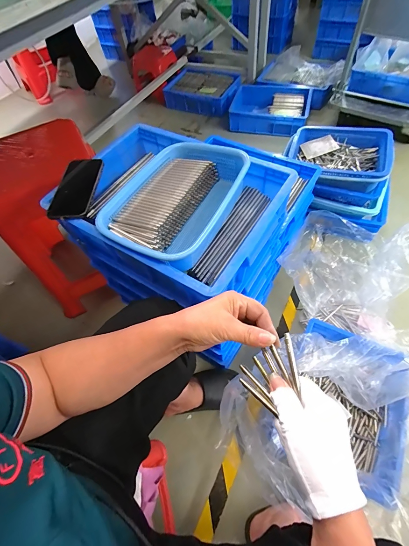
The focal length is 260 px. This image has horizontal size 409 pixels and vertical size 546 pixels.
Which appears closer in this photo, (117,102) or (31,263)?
(31,263)

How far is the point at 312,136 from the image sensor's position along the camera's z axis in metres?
0.963

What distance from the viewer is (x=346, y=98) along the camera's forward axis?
125.3 cm

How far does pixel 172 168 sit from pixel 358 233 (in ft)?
2.447

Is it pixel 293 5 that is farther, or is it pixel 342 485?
pixel 293 5

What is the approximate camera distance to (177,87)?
1628 mm

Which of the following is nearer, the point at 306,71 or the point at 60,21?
the point at 60,21

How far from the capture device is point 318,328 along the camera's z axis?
730 mm

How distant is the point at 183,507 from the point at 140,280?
57.1 cm

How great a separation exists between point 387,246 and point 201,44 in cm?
207.1

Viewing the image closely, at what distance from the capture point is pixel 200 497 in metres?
0.643

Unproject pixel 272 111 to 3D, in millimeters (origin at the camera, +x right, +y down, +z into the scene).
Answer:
(366, -872, 1414)

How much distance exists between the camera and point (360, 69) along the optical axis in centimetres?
119.6

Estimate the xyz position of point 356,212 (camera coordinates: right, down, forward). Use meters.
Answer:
(0.534, -0.212, 0.918)

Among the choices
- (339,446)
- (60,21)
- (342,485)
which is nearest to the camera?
(342,485)

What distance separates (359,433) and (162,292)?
2.020ft

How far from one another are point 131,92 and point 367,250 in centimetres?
186.7

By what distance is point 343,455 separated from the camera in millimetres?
243

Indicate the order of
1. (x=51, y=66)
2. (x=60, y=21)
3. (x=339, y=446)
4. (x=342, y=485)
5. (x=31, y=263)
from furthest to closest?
1. (x=51, y=66)
2. (x=31, y=263)
3. (x=60, y=21)
4. (x=339, y=446)
5. (x=342, y=485)

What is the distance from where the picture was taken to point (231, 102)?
1.500 metres

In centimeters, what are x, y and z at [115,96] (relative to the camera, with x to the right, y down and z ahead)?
(-63.4, -124.9, 185.9)

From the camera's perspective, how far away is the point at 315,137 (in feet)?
3.155

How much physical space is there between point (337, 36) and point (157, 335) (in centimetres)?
236.8
